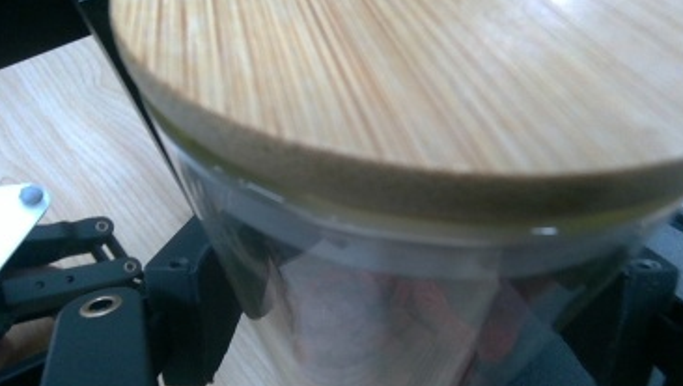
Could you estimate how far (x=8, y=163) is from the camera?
0.29 meters

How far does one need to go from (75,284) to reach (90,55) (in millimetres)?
300

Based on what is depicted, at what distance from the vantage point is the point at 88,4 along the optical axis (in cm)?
14.9

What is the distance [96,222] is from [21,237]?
0.246 feet

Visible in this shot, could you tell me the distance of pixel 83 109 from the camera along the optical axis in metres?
0.33

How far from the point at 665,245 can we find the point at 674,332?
0.20 meters

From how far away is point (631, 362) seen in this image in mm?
70

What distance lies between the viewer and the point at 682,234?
220mm

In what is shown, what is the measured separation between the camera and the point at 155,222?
0.26 meters

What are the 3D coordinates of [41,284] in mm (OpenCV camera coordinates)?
(-118, 36, 162)

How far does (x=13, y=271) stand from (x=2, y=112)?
9.59 inches

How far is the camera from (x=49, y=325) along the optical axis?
0.703 feet

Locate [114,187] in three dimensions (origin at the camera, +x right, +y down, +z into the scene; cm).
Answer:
(-15.2, -0.4, 27.7)

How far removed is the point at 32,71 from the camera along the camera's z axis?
1.210 ft

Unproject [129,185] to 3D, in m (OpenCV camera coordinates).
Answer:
(-0.143, -0.005, 0.277)

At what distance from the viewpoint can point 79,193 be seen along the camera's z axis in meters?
0.28

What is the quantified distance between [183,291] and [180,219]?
0.20m

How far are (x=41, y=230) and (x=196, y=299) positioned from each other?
0.13 m
